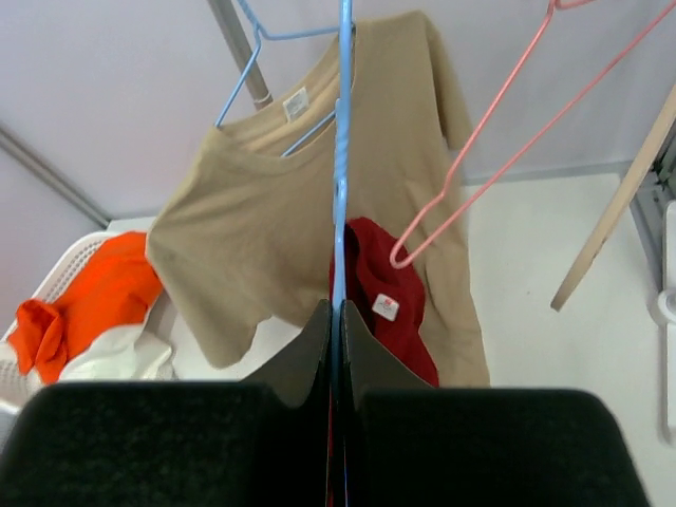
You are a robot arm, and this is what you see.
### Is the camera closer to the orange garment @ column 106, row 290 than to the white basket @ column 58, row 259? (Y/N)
Y

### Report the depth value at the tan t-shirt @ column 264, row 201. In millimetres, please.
Somewhere near 458 mm.

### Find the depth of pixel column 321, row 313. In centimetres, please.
Its depth is about 12.7 cm.

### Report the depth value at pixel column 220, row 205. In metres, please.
Maybe 0.420 m.

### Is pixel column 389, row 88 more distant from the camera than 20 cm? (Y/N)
Y

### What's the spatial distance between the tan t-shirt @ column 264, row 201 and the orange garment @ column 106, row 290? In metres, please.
Around 0.429 m, point to point.

